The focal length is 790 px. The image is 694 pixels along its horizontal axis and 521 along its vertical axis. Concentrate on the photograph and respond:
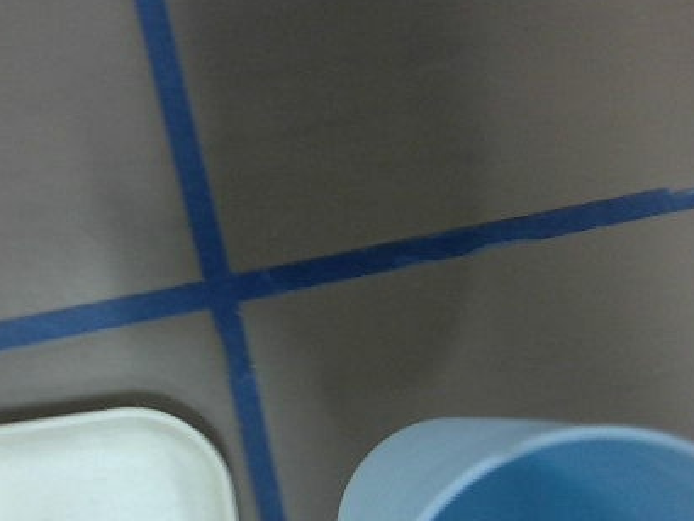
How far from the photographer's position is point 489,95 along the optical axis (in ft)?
0.924

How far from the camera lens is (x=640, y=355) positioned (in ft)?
0.973

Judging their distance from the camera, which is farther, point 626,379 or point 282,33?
point 626,379

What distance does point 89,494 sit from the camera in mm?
256

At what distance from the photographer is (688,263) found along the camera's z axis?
0.299m

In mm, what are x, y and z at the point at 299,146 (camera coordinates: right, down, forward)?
(-16, -39, 269)

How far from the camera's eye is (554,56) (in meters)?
0.286

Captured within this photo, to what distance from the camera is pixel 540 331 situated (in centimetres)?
28.9

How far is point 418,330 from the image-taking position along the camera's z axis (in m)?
0.280

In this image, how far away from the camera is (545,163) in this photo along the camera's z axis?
287 mm

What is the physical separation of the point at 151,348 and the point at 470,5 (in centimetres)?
16.0

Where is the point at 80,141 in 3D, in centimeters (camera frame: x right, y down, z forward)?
(-8.7, -3.9, 25.5)

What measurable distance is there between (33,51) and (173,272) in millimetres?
84

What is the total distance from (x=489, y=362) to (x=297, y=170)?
0.317 ft

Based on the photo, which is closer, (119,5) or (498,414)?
(119,5)

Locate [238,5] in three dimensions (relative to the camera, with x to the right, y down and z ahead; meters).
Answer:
(-0.036, -0.084, 0.264)

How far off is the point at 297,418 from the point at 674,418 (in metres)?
0.142

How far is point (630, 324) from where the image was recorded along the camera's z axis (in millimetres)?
295

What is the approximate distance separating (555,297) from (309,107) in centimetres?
11.1

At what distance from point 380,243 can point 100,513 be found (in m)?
0.133
